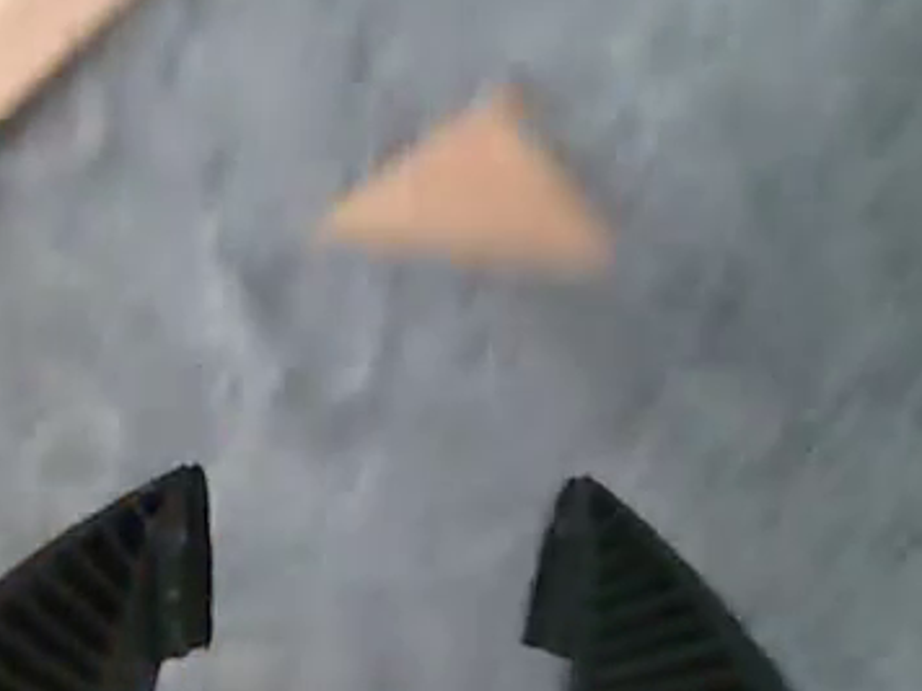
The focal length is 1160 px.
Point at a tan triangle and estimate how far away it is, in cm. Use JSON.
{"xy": [472, 195], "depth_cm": 18.5}
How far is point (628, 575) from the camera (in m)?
0.112
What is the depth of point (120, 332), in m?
0.190
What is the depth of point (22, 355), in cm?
19.0
